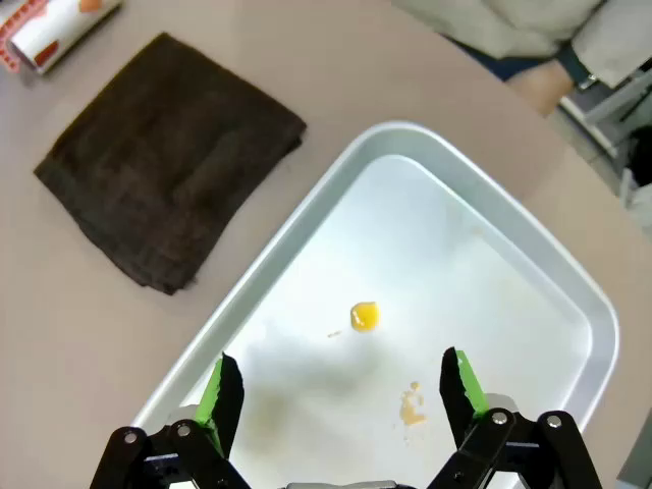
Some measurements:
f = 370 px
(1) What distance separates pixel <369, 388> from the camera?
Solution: ~24.8 centimeters.
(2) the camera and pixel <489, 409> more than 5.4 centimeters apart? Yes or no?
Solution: Yes.
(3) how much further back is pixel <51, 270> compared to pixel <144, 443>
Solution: ~14.2 centimeters.
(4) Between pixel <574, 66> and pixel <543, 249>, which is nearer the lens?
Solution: Pixel <543, 249>.
